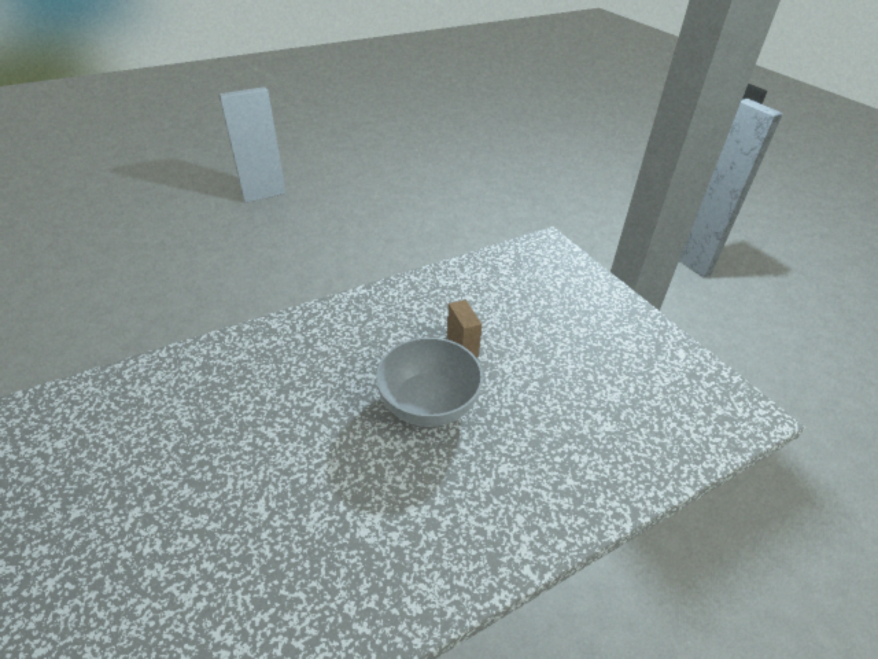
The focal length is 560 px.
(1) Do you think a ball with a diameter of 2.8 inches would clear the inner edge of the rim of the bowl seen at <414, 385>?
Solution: yes
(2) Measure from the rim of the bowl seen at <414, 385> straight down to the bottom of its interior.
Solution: 2.1 inches
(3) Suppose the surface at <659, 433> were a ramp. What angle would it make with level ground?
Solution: 0°
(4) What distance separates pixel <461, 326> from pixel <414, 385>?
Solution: 4.7 inches
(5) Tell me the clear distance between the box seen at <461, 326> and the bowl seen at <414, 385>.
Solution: 0.9 inches
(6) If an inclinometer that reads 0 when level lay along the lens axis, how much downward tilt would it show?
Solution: 43°
